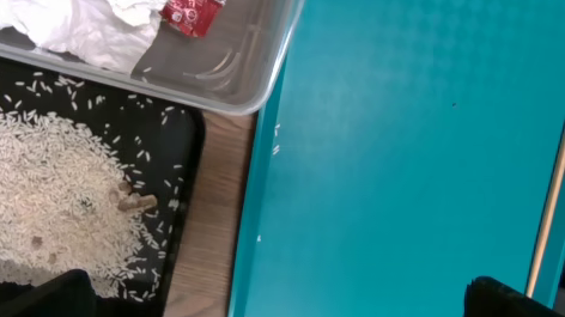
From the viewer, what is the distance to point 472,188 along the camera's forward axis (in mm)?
353

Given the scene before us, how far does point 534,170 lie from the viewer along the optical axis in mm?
359

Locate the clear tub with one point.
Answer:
(257, 71)

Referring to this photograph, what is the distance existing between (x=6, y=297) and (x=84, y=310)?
0.922 ft

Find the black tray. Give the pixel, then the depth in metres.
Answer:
(178, 141), 0.311 metres

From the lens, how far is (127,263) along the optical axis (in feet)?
1.042

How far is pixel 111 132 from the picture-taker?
11.87 inches

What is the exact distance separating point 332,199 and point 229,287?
0.116 metres

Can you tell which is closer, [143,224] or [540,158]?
[143,224]

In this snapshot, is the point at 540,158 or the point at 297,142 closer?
the point at 297,142

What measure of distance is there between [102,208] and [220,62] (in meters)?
0.149

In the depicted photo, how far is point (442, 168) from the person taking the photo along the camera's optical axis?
346 millimetres

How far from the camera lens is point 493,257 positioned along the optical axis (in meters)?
0.365

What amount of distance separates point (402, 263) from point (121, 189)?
251 millimetres

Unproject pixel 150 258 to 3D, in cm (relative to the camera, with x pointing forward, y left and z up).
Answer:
(32.0, 10.9, -8.3)

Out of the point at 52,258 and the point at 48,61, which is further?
the point at 52,258

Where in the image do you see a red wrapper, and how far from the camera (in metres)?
[190,12], 0.263 metres

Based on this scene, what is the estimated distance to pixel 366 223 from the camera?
0.342m

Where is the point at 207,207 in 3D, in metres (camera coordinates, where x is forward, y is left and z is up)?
(0.321, 0.062, -0.040)

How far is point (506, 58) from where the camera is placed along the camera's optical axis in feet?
1.118
